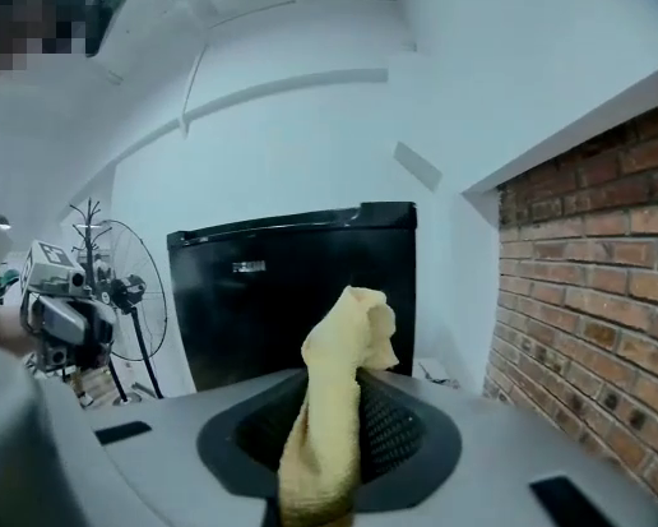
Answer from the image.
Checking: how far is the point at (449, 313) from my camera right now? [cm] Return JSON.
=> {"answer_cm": 67.5}
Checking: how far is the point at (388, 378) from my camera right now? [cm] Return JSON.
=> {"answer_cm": 8.7}
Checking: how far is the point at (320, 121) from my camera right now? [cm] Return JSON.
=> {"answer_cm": 87.6}
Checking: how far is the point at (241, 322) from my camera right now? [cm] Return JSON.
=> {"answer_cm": 26.4}
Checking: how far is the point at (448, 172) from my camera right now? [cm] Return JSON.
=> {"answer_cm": 64.6}
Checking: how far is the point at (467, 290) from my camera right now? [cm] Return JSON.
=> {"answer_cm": 65.2}
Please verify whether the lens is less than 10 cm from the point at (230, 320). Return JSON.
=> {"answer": false}
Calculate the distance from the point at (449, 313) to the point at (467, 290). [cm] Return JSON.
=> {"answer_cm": 11.5}
